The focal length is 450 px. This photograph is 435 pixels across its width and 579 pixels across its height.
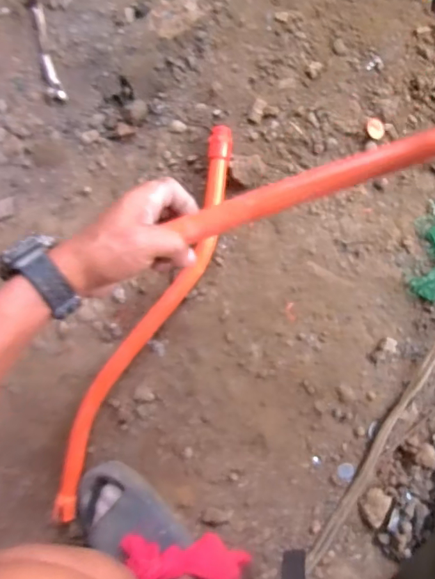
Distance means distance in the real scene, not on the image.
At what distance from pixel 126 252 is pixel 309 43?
52.3 centimetres

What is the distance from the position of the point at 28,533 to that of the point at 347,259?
669mm

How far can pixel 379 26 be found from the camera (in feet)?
2.20

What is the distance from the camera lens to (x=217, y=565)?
0.63m

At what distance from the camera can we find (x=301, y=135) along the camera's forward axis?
0.68 meters

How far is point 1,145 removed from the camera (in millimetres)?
747

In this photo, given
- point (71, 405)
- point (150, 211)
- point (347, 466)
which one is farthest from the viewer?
point (71, 405)

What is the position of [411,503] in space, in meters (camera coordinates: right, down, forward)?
(0.278, 0.309, 0.643)

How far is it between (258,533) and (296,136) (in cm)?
60.1

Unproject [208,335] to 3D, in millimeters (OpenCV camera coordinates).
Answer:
(-14, 70, 686)

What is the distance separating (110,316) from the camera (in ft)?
2.32

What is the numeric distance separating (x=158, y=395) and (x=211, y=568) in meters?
0.25

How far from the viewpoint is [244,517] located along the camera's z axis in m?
0.67

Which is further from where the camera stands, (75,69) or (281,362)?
(75,69)

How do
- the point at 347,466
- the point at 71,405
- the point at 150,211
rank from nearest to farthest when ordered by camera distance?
the point at 150,211
the point at 347,466
the point at 71,405

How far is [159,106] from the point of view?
2.335 ft

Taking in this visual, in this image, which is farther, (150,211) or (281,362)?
(281,362)

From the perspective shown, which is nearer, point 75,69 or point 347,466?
point 347,466

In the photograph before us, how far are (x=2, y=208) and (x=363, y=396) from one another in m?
0.65

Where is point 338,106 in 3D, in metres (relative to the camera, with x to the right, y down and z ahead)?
(0.183, -0.278, 0.679)

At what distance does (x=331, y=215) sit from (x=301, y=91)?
0.20 meters

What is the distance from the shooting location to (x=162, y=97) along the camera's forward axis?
712 millimetres

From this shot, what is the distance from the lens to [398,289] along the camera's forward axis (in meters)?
0.66
